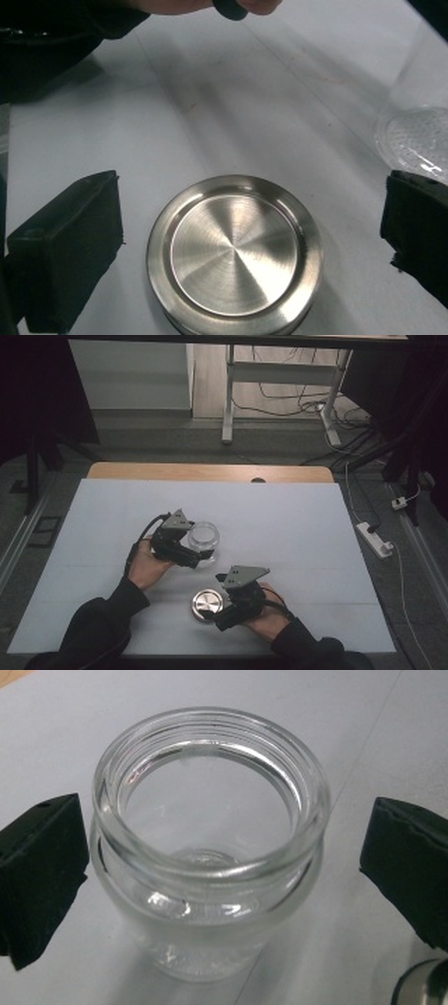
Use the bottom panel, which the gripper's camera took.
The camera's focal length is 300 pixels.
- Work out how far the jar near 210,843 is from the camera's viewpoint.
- About 0.190m.
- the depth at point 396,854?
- About 0.076m.
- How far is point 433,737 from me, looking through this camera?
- About 0.273m.
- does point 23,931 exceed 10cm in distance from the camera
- No.
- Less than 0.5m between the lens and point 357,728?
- Yes.
